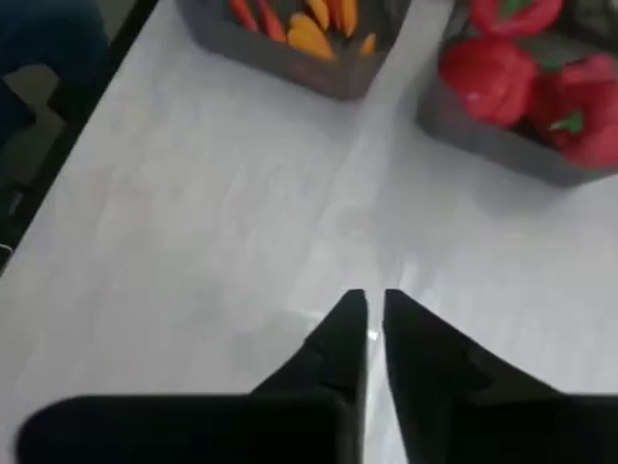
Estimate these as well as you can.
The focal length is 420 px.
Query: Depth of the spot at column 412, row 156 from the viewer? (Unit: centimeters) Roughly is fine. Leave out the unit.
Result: 38
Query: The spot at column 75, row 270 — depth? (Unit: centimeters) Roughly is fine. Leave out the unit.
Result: 34
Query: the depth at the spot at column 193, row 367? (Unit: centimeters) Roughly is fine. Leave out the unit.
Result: 33
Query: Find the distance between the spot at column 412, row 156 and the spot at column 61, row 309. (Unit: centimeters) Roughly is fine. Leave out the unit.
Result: 32
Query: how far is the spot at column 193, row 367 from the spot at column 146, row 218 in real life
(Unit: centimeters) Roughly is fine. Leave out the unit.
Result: 13
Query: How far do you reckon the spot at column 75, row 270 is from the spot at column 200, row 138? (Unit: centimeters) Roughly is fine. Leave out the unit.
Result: 15
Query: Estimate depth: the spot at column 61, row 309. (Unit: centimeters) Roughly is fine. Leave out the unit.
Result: 34
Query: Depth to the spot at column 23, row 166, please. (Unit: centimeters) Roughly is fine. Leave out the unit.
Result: 36
